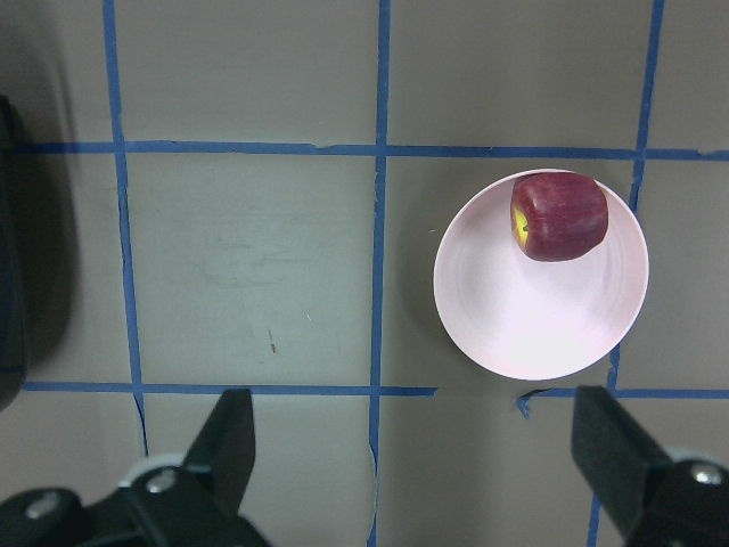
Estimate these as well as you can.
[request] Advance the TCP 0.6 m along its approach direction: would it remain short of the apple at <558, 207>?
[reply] No
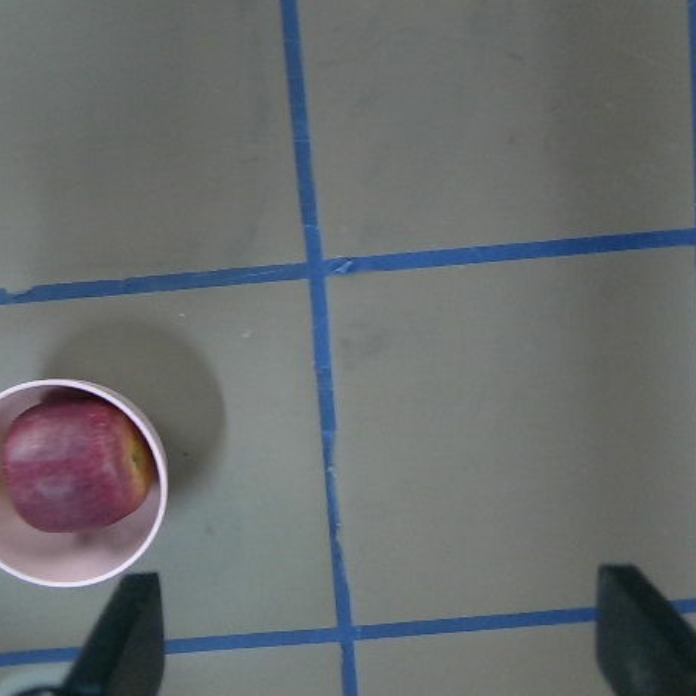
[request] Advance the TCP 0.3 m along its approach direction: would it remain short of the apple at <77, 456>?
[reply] No
